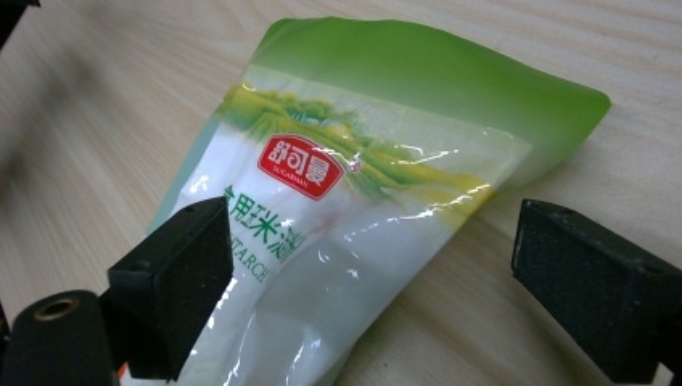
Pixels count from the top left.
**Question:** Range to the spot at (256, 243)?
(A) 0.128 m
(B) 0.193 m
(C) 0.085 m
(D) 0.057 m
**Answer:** A

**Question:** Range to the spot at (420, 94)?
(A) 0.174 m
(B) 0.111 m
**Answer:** B

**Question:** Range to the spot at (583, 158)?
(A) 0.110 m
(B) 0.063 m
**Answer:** A

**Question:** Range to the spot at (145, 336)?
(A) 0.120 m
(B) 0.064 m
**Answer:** B

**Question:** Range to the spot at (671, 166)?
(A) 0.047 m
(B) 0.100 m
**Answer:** B

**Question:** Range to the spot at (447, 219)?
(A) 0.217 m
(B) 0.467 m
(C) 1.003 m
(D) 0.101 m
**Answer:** D

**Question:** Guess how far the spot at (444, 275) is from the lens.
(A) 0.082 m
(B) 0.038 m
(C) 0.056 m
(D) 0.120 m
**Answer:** D

